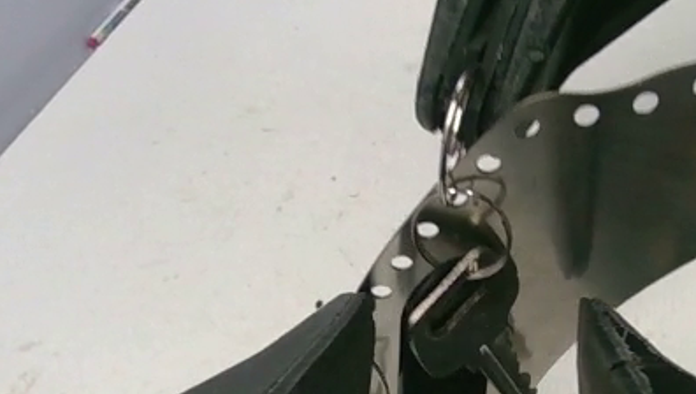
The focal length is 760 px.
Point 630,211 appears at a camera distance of 4.9 in.
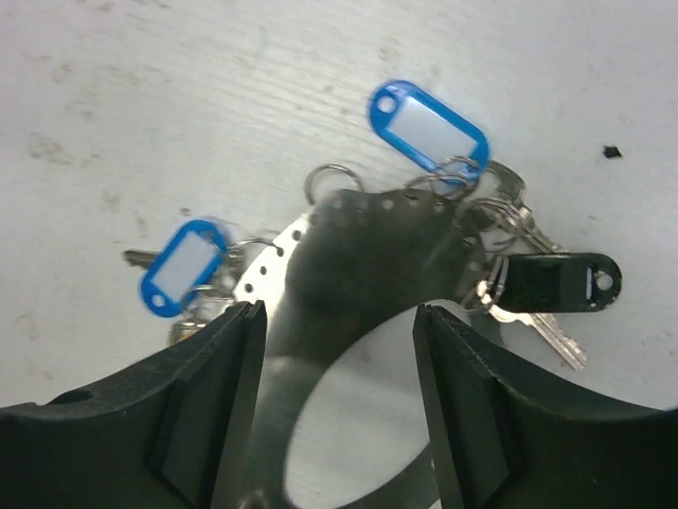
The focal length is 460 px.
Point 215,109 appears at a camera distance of 7.2 in.
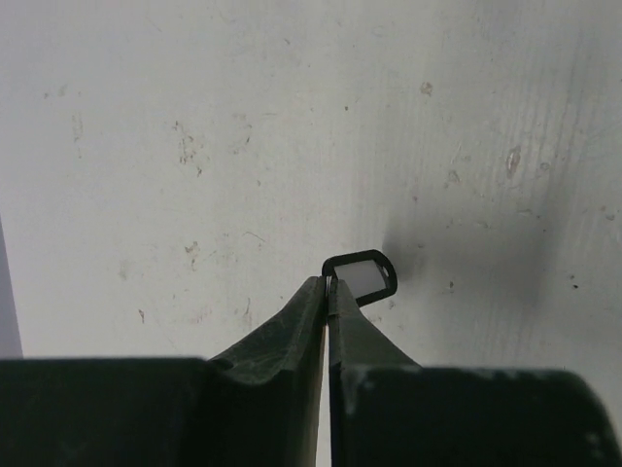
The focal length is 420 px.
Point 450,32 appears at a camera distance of 6.1 in.
